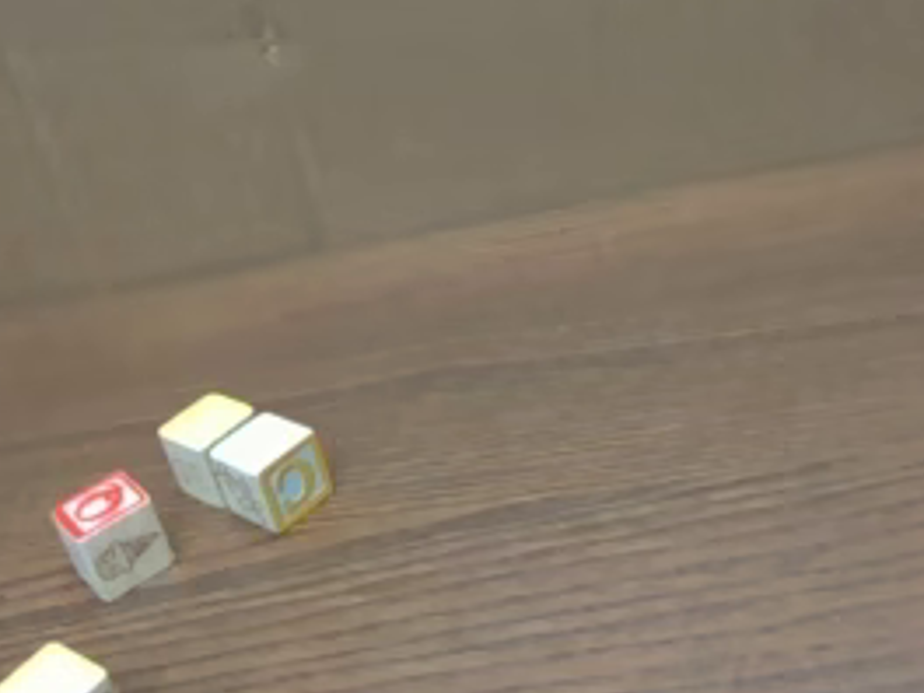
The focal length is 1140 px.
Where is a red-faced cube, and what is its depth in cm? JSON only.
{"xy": [110, 523], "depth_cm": 40.8}
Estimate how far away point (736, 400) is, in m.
0.433
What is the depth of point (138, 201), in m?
0.659
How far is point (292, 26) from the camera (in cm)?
60.2
